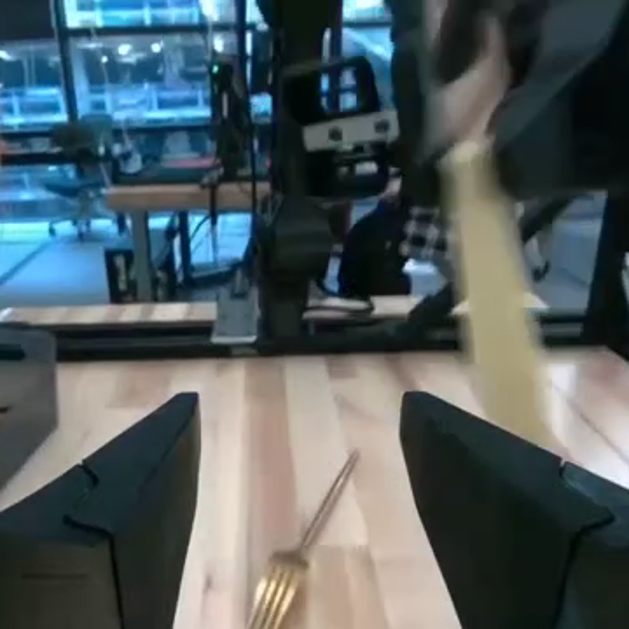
Tell me how far the end effector's fingertips are from the fork at (276, 587). 268 millimeters in a straight line.
